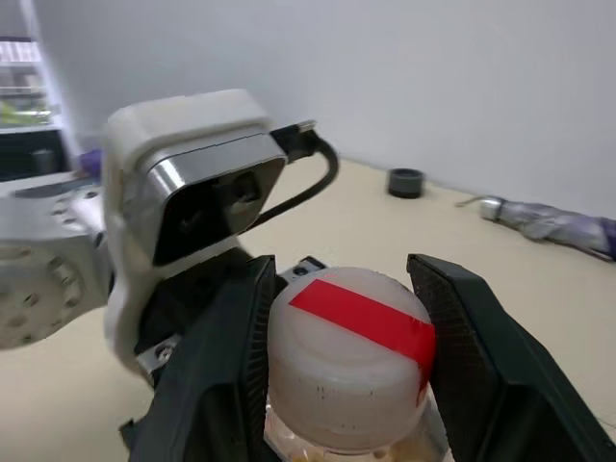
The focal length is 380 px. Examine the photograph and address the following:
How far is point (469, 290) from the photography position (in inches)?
2.96

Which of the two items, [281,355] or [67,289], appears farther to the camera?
[67,289]

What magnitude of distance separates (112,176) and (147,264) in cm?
3.4

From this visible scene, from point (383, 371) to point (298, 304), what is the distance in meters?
0.024

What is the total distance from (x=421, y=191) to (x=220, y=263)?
21.11 inches

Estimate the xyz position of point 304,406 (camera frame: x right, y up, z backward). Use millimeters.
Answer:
(0, -36, -78)

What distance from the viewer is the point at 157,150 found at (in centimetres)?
9.8

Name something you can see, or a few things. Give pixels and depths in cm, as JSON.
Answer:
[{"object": "white cap", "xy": [348, 357], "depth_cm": 7.5}]

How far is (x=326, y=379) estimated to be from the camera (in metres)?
0.074

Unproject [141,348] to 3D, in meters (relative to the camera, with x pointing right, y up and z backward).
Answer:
(-0.061, -0.045, -0.143)

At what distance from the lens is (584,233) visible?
46.2 cm

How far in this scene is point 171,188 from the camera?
0.094 metres

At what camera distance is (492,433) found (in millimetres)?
63

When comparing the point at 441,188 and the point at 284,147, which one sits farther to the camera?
the point at 441,188

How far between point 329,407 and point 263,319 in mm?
22

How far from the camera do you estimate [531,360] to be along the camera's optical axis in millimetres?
62

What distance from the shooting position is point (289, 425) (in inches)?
3.30
